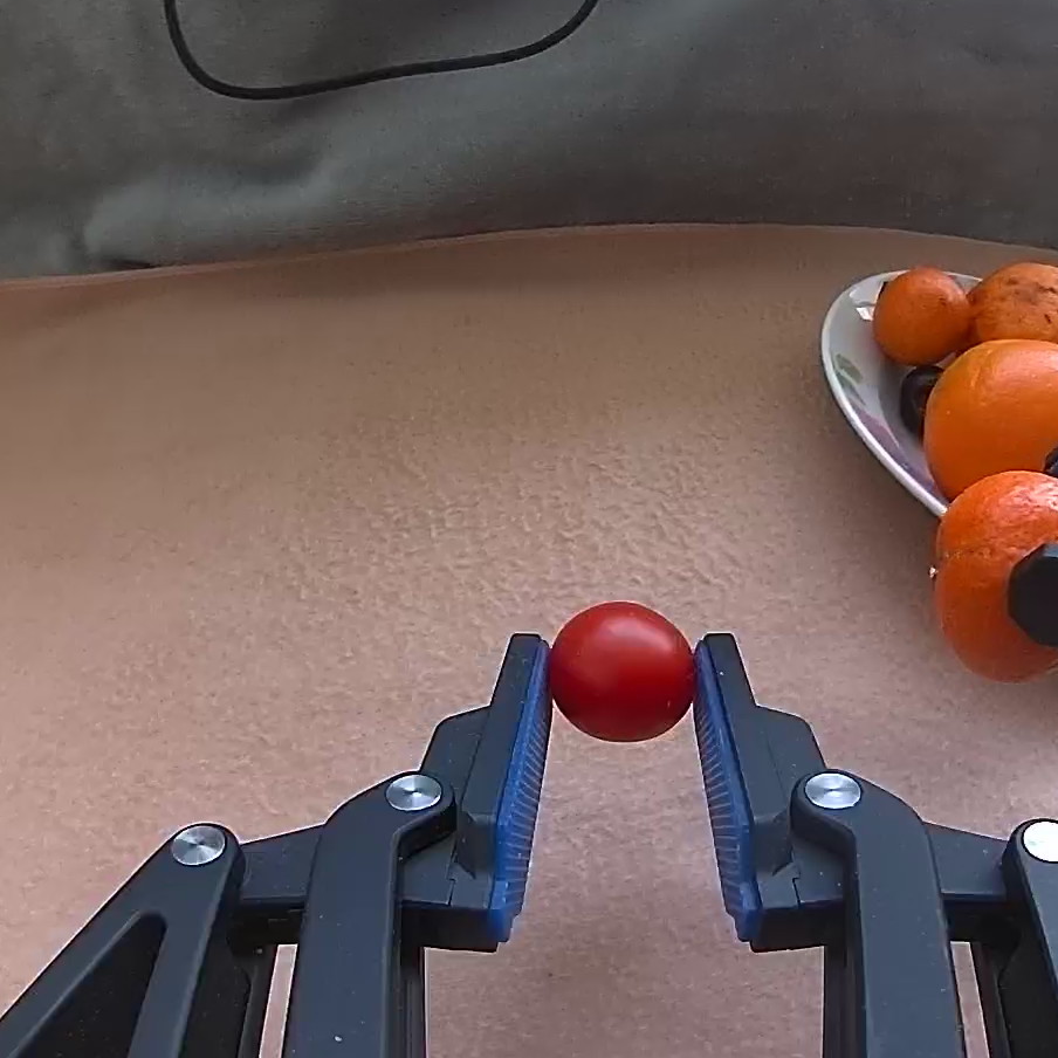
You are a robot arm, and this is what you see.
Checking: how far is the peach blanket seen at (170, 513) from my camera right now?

The peach blanket seen at (170, 513) sits about 180 mm away.

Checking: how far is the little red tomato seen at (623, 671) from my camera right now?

The little red tomato seen at (623, 671) sits about 109 mm away.

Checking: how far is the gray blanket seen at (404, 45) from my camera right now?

The gray blanket seen at (404, 45) sits about 216 mm away.

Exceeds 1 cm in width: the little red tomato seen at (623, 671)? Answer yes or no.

yes

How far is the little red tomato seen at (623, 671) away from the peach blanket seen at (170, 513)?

Best guess: 151 mm.

